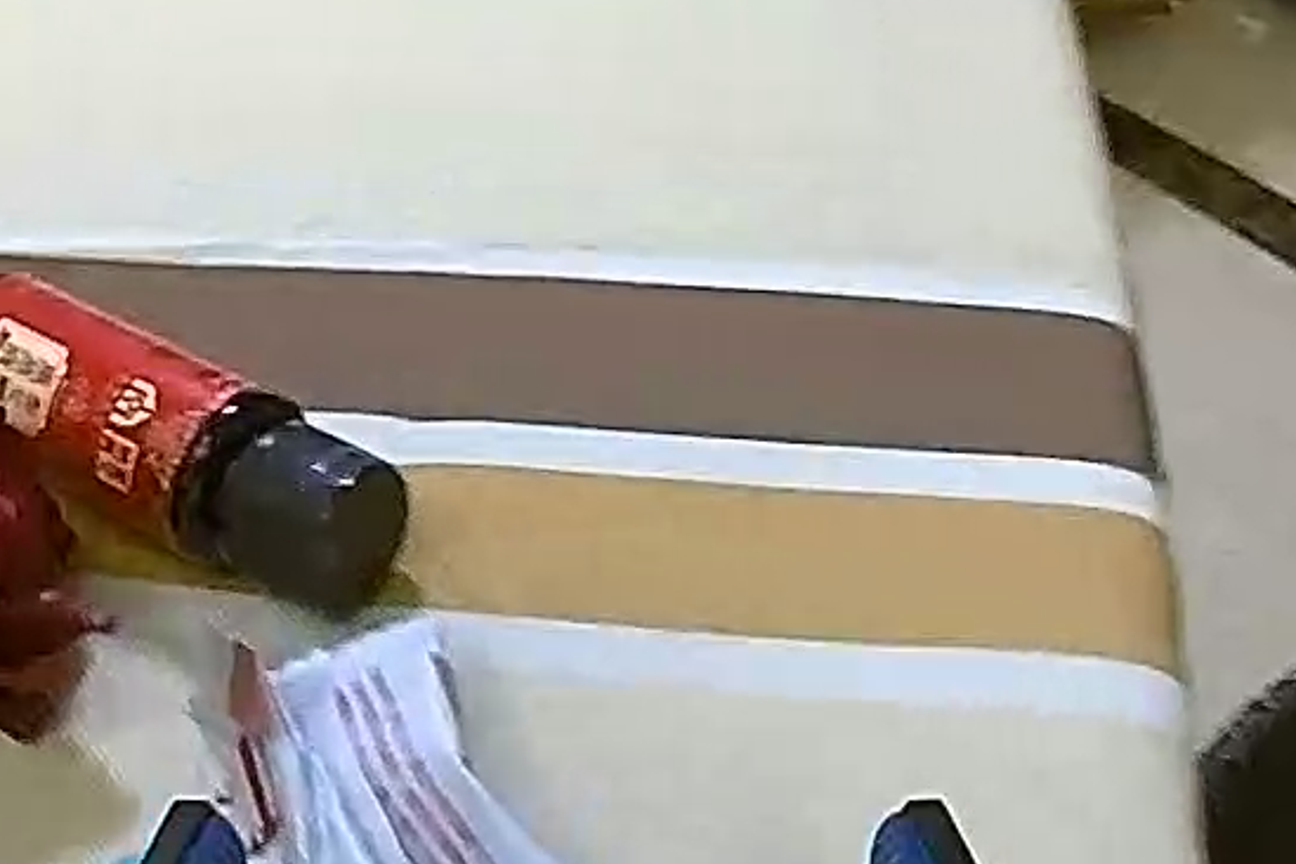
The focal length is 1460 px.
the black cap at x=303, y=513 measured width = 2.3cm
